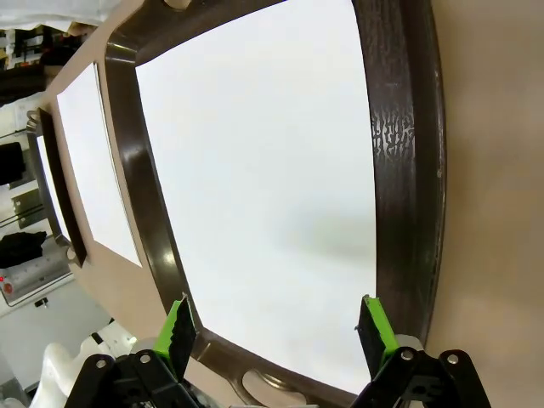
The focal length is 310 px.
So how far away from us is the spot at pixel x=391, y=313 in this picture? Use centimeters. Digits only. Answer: 17.6
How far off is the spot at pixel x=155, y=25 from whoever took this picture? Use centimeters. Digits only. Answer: 20.9
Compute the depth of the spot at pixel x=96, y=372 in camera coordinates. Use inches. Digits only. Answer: 3.1
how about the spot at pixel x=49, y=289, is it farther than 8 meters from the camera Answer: No.
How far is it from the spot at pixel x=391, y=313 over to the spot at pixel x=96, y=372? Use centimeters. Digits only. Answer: 16.5
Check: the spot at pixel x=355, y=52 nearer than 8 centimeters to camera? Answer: No.
